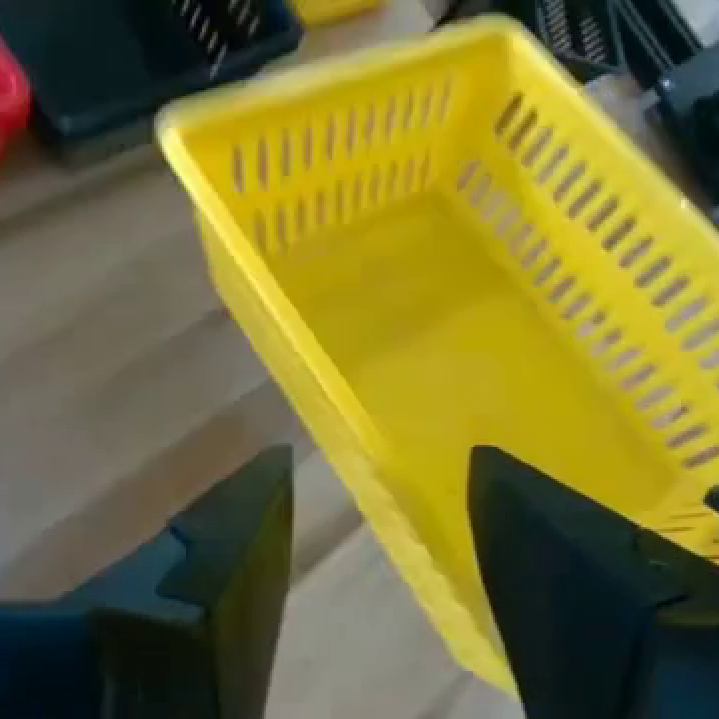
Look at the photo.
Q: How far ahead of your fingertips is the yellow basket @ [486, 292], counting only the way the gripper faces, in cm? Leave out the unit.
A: 16.3
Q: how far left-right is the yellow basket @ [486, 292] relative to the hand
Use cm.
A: 5.1 to the right
